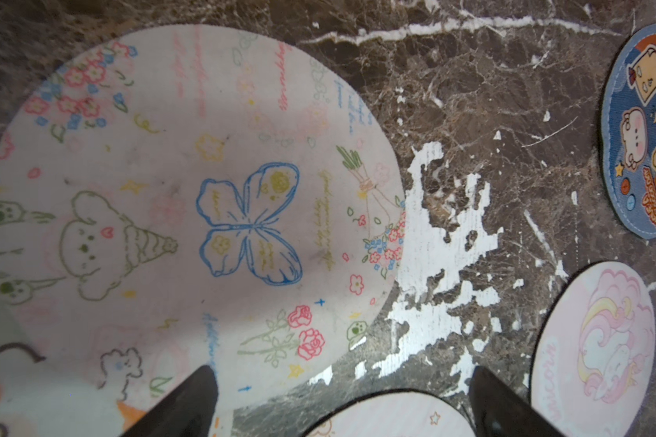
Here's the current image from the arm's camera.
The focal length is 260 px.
I need to line up with the butterfly coaster located at <203, 223>. How far sideways?
Answer: The horizontal offset in the image from the tool tip to the butterfly coaster located at <203, 223> is 6.5 cm left.
gripper pushed 6.8 cm where it points... still short of the butterfly coaster located at <203, 223>? True or false?
Answer: False
Up or down in the image to point at the butterfly coaster located at <203, 223>?
Answer: For the jaws to point directly at the butterfly coaster located at <203, 223>, the camera frame direction is up.
